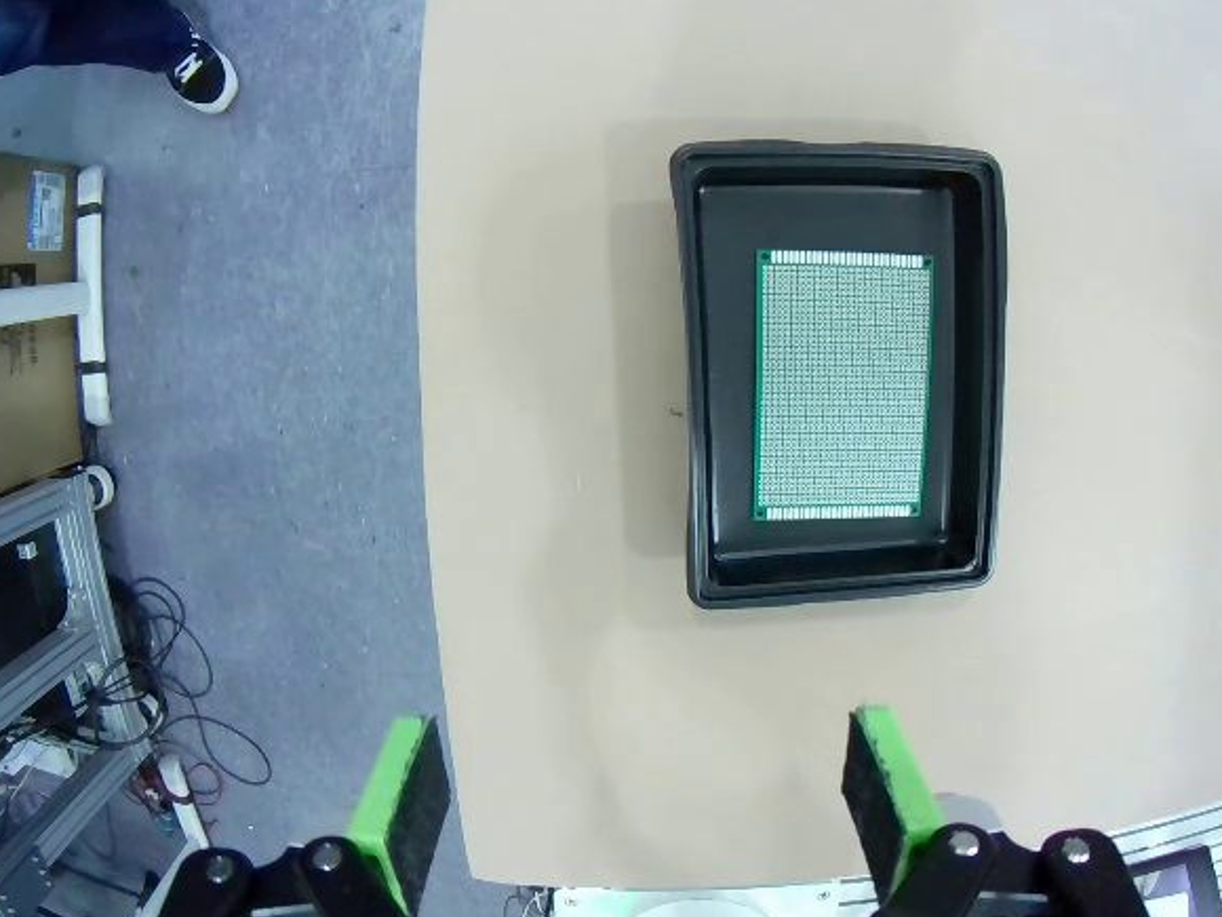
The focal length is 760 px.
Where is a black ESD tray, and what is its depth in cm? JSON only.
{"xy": [700, 380], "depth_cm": 29.1}
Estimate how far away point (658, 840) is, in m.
0.392
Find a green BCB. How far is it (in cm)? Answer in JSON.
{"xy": [843, 386], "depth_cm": 32.4}
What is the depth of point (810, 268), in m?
0.310
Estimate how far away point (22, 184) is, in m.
0.894
